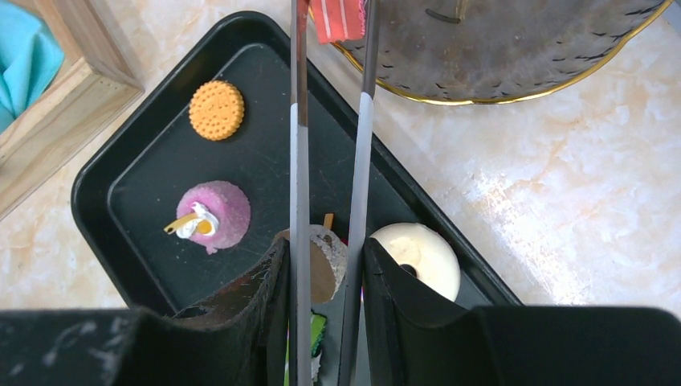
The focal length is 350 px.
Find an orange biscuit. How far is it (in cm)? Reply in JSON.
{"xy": [216, 104], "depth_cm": 28.0}
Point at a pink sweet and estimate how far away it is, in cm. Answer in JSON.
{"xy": [221, 196], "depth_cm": 26.2}
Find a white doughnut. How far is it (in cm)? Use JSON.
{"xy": [417, 247], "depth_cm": 22.1}
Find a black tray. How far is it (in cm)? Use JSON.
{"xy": [154, 160], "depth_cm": 30.7}
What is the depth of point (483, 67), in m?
0.242
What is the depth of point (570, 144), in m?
0.231
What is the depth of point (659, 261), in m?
0.217
